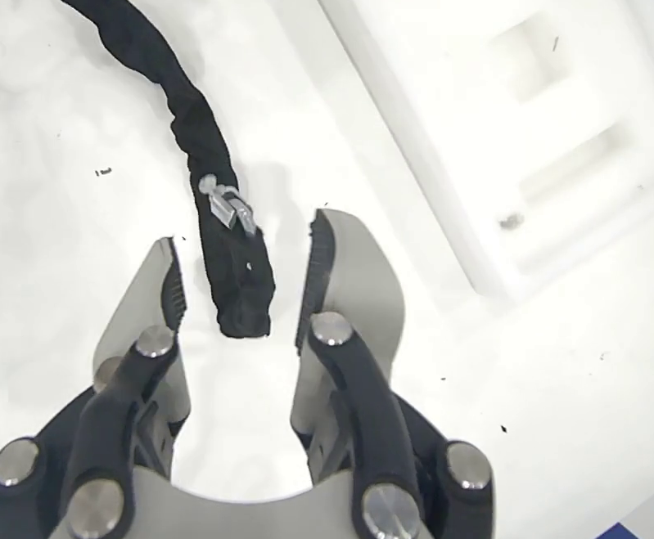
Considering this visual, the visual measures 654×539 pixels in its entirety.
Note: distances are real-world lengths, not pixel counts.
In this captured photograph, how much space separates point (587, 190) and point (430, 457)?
0.303 m

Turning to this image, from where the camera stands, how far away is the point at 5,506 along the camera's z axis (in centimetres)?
5.6

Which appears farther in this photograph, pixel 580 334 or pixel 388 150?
pixel 580 334

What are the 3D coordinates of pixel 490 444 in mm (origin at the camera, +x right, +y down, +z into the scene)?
(140, 152, 370)

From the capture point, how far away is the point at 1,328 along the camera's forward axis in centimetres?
26.7

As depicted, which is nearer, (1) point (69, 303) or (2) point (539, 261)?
(1) point (69, 303)

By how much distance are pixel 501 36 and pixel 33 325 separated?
40.9 centimetres

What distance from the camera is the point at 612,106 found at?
30.3 cm

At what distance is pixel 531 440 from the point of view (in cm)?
37.7

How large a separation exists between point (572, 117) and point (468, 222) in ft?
0.364

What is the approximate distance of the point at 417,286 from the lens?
1.082 feet

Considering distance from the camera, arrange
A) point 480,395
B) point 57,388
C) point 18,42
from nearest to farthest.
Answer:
point 18,42 < point 57,388 < point 480,395

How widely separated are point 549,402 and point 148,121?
1.343 feet

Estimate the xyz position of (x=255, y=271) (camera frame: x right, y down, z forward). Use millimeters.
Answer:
(-53, 2, 280)

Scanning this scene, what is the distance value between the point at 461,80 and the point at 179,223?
22.6cm

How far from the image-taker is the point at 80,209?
26.5 centimetres

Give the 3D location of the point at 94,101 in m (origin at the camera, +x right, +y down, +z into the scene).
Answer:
(-0.170, -0.124, 0.253)

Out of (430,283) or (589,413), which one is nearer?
(430,283)

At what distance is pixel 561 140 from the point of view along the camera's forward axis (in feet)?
0.986

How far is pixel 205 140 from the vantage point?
0.261 m

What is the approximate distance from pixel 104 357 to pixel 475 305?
0.309 m

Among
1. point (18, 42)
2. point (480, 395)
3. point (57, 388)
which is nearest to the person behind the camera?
point (18, 42)

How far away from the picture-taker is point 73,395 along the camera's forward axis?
0.945ft
